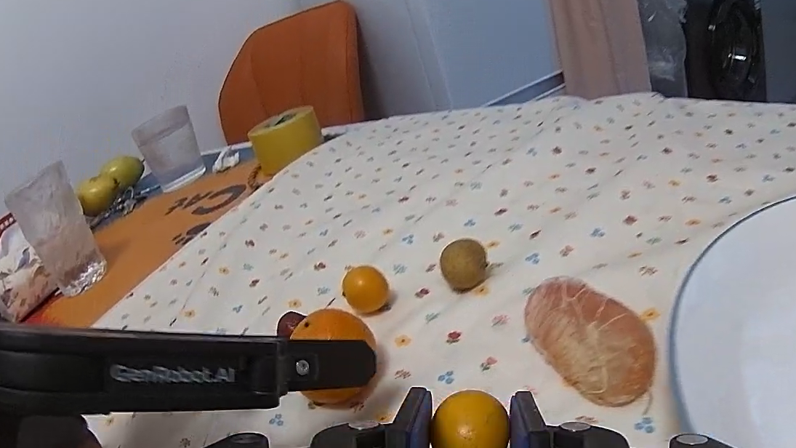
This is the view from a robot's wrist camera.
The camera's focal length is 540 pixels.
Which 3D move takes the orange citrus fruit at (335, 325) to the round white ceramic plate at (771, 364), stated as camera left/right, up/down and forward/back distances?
right: 17.1 cm / down: 1.3 cm / back: 4.0 cm

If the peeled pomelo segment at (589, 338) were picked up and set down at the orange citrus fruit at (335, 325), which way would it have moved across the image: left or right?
left

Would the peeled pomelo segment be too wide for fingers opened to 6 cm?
no

